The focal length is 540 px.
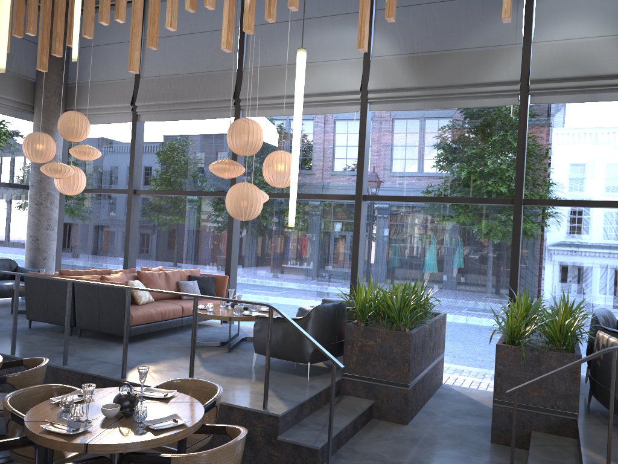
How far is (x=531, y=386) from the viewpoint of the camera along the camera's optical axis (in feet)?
15.6

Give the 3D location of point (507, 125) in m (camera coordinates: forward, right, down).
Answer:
(6.82, 2.53, -1.35)

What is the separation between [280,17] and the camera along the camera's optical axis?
317 inches

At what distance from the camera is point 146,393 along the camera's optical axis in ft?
12.7

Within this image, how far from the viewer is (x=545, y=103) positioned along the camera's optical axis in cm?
649

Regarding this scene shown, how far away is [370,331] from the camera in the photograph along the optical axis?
5.39m

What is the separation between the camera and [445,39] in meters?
7.00

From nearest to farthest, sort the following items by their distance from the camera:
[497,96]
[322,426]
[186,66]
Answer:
[322,426] → [497,96] → [186,66]

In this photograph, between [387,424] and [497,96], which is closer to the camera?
[387,424]

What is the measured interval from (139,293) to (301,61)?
4.76 m

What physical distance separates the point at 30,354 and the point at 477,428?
466 centimetres

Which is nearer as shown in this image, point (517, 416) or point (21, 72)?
point (517, 416)

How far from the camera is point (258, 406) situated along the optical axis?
14.4 ft

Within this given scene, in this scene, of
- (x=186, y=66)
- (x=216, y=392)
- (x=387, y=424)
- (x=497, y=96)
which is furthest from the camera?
(x=186, y=66)

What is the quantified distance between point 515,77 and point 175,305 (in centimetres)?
523

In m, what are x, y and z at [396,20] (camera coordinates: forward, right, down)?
(7.29, 1.20, -2.87)

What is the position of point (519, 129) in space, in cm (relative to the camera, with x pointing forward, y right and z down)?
(657, 258, -126)

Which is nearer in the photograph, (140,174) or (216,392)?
(216,392)

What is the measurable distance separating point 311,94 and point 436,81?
1792 mm

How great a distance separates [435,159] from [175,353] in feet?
13.6

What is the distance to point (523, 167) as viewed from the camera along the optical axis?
6537 mm

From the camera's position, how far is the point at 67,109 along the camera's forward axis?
9771 millimetres

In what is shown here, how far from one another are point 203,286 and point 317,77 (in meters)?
3.49
